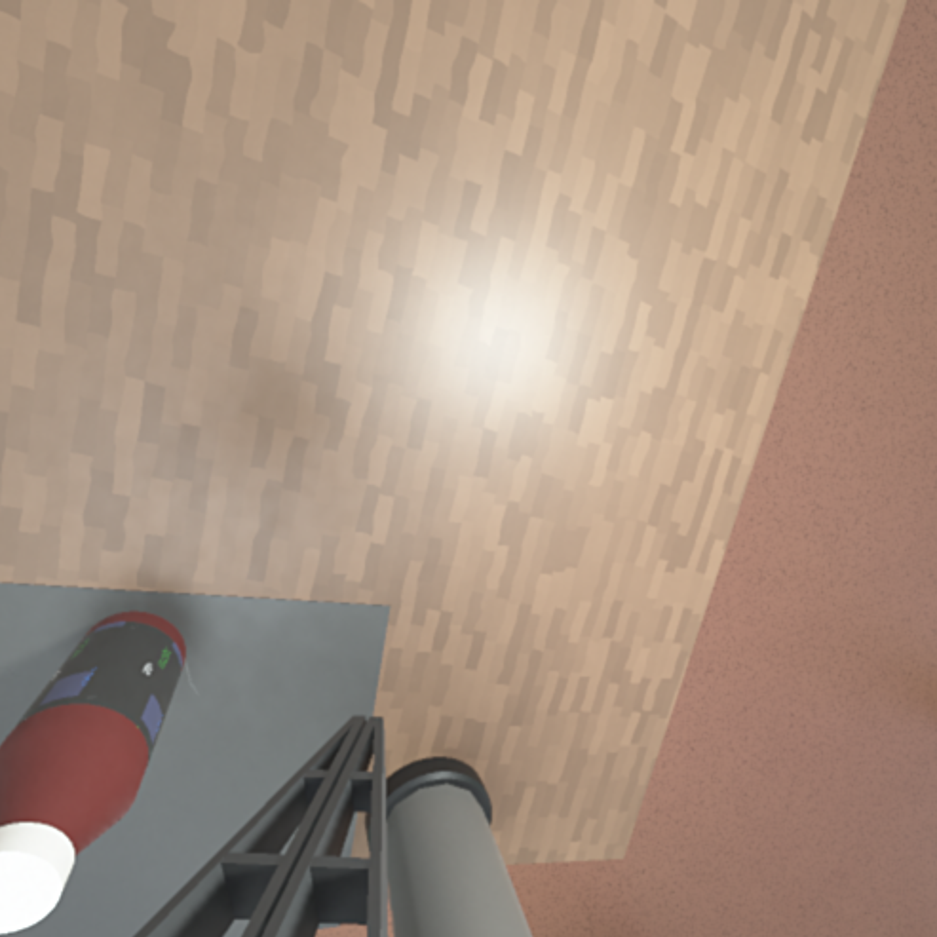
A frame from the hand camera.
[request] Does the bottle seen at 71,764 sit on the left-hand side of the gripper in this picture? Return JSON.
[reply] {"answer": true}
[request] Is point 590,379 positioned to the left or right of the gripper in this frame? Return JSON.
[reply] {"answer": "right"}
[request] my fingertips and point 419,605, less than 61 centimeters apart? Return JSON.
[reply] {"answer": true}
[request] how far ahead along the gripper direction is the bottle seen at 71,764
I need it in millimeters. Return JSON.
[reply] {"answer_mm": 59}
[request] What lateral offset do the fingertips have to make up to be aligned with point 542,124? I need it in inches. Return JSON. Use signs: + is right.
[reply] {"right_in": 1.4}
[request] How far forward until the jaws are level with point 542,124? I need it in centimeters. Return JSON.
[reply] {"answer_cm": 30.1}
